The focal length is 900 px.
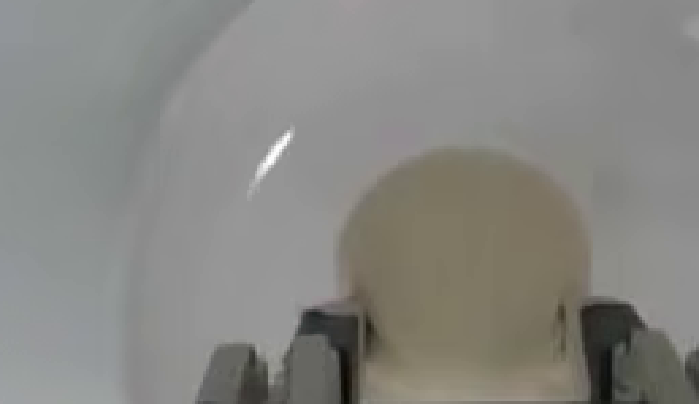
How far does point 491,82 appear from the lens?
361mm

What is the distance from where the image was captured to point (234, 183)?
37.1 cm

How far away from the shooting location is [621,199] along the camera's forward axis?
1.195ft

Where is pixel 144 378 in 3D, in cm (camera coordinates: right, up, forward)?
(-8.3, -7.1, 38.2)

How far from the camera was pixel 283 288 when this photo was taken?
1.247 ft

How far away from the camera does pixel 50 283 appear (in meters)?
0.391

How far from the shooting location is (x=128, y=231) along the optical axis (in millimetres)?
369

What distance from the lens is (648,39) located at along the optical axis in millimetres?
348

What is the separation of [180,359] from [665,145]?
0.219m

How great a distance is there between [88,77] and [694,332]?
27.5 centimetres

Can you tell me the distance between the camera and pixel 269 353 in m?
0.382

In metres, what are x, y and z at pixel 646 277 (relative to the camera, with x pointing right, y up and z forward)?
(0.124, -0.032, 0.367)

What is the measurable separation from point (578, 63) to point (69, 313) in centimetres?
23.7

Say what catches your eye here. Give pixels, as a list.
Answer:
- pale round baozi (464, 248)
